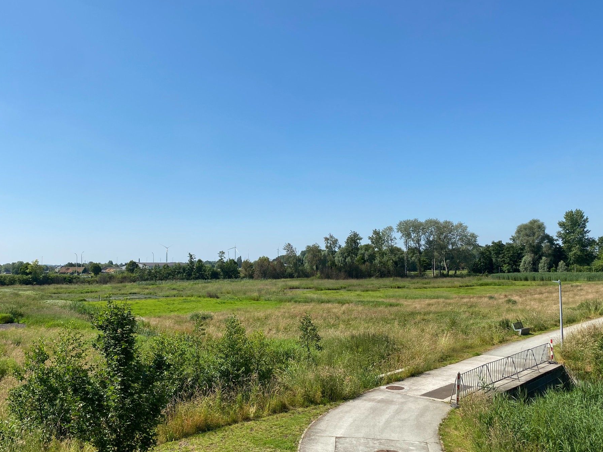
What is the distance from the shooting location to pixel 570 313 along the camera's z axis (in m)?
34.6

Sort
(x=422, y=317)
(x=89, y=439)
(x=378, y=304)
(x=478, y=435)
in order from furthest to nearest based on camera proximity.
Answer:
(x=378, y=304)
(x=422, y=317)
(x=478, y=435)
(x=89, y=439)

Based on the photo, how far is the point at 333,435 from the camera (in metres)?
10.3

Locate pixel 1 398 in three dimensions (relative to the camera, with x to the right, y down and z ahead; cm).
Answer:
(-1010, 582, 1447)

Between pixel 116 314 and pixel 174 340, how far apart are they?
8.63 m

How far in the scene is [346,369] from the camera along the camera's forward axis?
1544 centimetres

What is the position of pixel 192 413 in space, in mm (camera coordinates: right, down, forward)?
(-2927, 5034, 11561)

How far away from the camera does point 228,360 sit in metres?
14.7

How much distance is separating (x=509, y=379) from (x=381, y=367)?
466 centimetres

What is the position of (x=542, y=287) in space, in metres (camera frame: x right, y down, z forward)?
(43.00, 11.10, 78.07)

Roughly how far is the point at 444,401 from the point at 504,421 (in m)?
3.23

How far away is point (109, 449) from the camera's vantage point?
6.68m

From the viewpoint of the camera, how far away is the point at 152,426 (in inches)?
276

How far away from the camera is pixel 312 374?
46.0 feet

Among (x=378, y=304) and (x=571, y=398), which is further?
(x=378, y=304)

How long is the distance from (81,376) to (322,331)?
2067cm

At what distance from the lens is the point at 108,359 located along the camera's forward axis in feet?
22.4

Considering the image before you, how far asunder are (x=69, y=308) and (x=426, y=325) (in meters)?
42.4

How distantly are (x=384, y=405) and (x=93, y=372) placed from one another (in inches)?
316

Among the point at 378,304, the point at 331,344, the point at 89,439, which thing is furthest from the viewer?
the point at 378,304

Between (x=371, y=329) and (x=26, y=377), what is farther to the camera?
(x=371, y=329)

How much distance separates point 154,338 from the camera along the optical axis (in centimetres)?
1218

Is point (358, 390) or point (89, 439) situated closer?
point (89, 439)
